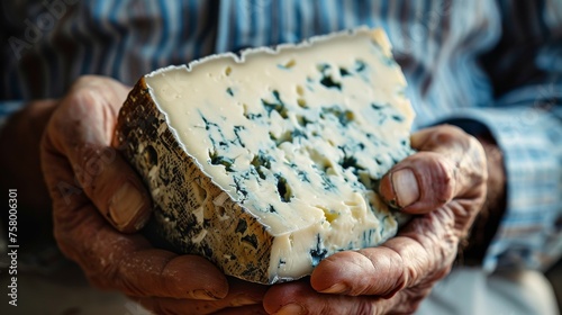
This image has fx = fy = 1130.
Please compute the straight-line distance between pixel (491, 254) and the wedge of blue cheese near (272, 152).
0.236 meters
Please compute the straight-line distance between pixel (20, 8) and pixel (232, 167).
0.230 meters
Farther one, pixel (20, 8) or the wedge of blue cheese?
pixel (20, 8)
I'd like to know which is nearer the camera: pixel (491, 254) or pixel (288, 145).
pixel (288, 145)
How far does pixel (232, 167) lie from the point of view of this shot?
0.504 meters
